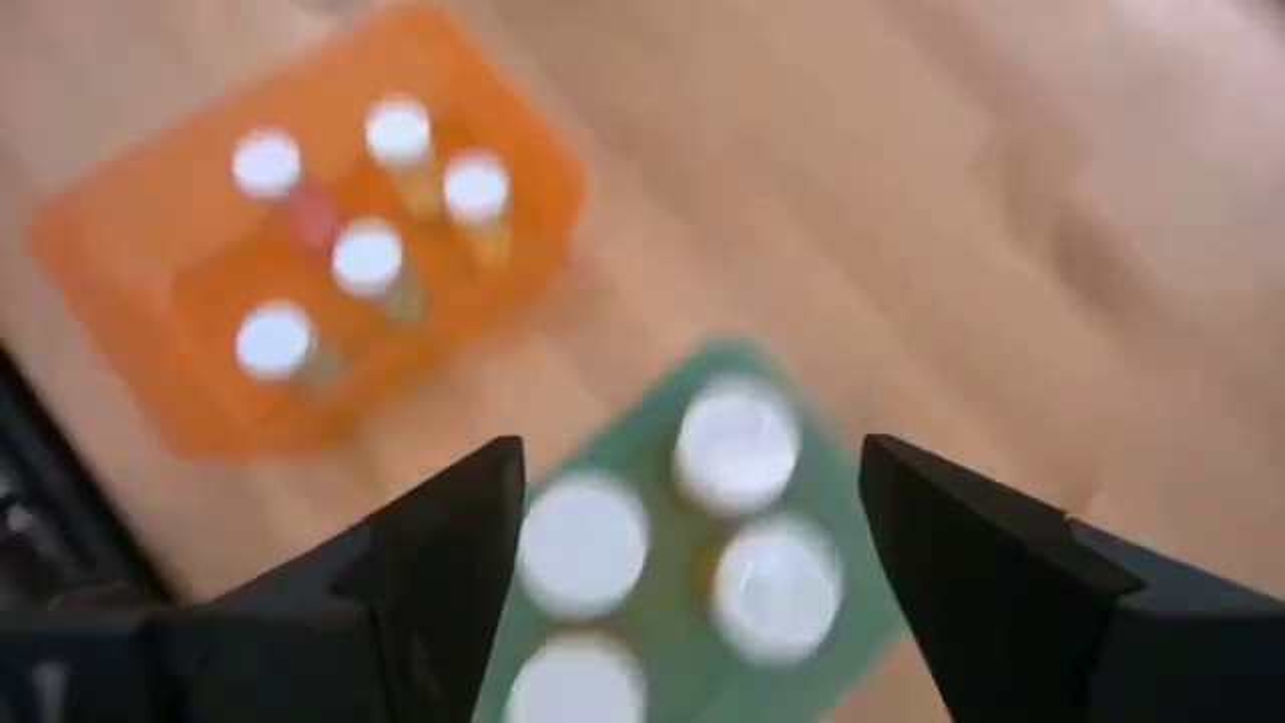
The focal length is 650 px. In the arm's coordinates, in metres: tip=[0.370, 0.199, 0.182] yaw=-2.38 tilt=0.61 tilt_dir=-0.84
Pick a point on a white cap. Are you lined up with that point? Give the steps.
White cap: at (583, 549)
Spot straight below the gripper: (653, 503)
Error right in the image ≈ -0.026 m
Error up in the image ≈ -0.018 m
Image right, in the arm's axes = (cos(yaw), sin(yaw)) = (cos(-2.38), sin(-2.38)) = (-0.724, -0.690)
Image up, in the arm's axes = (-sin(yaw), cos(yaw)) = (0.690, -0.724)
Move = error right · image right + error up · image up = -0.026 · (-0.724, -0.690) + (-0.018) · (0.690, -0.724) = (0.006, 0.031) m
Goal = tip + move = (0.370, 0.199) + (0.006, 0.031) = (0.376, 0.230) m
Length of the move = √(0.006² + 0.031²) = 0.032 m
Lined up (within 0.02 m)? 0.032 ≥ 0.02, so no
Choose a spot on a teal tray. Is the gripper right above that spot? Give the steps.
Teal tray: at (707, 689)
Spot straight below the gripper: (653, 503)
Error right in the image ≈ 0.025 m
Error up in the image ≈ -0.079 m
Image right, in the arm's axes = (cos(yaw), sin(yaw)) = (cos(-2.38), sin(-2.38)) = (-0.724, -0.690)
Image up, in the arm's axes = (-sin(yaw), cos(yaw)) = (0.690, -0.724)
Move = error right · image right + error up · image up = 0.025 · (-0.724, -0.690) + (-0.079) · (0.690, -0.724) = (-0.073, 0.040) m
Goal = tip + move = (0.370, 0.199) + (-0.073, 0.040) = (0.297, 0.239) m
Length of the move = √((-0.073)² + 0.040²) = 0.083 m
Lined up (within 0.02 m)? 0.083 ≥ 0.02, so no
